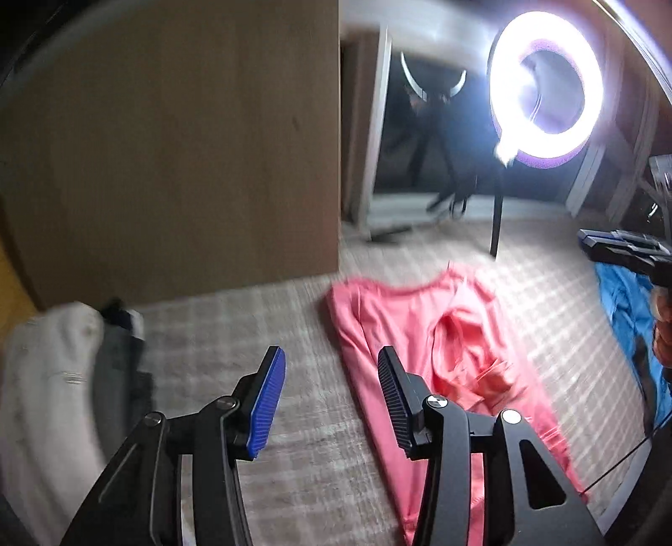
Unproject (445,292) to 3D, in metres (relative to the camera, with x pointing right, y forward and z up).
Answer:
(0.174, 0.369, -0.014)

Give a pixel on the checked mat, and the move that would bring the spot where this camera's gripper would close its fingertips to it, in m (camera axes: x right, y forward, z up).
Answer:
[293,319], offset (-0.050, 0.207, -0.013)

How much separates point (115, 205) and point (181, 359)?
0.217 meters

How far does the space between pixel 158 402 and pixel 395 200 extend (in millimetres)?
544

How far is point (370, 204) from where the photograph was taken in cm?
49.8

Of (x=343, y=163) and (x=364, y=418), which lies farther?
(x=343, y=163)

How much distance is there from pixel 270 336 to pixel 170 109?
0.986ft

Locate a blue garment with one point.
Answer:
(621, 303)

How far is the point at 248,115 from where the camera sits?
0.225 meters

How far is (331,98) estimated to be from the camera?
0.236 meters

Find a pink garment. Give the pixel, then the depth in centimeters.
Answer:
[462, 336], 31.7 centimeters

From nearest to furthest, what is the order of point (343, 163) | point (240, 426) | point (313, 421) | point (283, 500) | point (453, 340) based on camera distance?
point (240, 426) → point (283, 500) → point (313, 421) → point (453, 340) → point (343, 163)

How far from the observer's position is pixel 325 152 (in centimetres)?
27.4

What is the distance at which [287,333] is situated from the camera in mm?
323

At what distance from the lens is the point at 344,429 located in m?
0.252

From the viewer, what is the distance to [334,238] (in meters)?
0.351

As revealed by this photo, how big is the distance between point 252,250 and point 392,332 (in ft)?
0.692

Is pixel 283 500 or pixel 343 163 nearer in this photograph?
pixel 283 500

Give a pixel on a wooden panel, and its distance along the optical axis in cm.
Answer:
(167, 147), 21.6 cm

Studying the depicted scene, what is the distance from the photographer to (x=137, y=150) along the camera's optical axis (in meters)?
0.203

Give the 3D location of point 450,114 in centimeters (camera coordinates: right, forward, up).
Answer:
(22.7, 37.9, 32.4)
